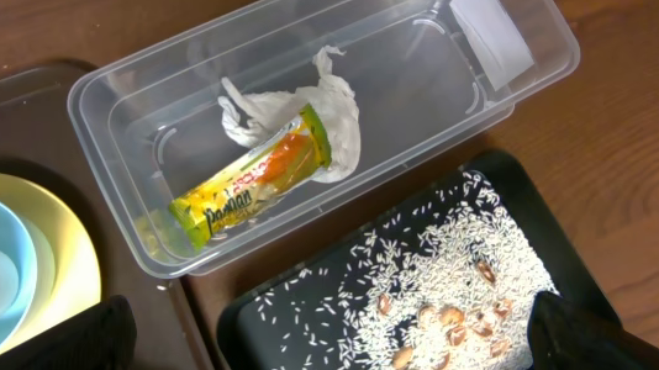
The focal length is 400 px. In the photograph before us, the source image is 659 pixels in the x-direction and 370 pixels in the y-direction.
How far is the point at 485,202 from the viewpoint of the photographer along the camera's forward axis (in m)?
0.355

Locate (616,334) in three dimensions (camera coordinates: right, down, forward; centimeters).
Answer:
(5.1, 2.7, 7.2)

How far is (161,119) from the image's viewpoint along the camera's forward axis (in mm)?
325

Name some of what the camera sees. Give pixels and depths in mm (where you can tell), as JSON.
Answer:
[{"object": "green-and-orange snack wrapper", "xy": [256, 179], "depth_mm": 306}, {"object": "clear tub", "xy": [525, 37]}, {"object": "crumpled white tissue", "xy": [333, 110], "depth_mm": 311}, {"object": "black tray", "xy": [256, 321], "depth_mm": 318}, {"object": "scattered rice scraps", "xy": [451, 270], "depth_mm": 342}]

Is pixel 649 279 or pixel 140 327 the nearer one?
pixel 140 327

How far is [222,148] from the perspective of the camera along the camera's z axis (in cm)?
33.7

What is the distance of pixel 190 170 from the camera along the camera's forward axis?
331 millimetres

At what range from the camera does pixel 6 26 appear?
339 mm

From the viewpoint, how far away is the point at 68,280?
0.295m

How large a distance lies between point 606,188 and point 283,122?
1.005 feet

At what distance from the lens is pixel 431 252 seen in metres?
0.343

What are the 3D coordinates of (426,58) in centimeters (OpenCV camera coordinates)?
(9.0, -11.8, 37.4)

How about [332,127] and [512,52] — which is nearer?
[332,127]

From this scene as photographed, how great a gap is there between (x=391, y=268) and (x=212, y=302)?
149mm

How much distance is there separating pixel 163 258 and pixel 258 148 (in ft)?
0.360

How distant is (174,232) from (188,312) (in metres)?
0.072

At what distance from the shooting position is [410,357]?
32.6 centimetres

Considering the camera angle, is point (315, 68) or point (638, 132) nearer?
point (315, 68)
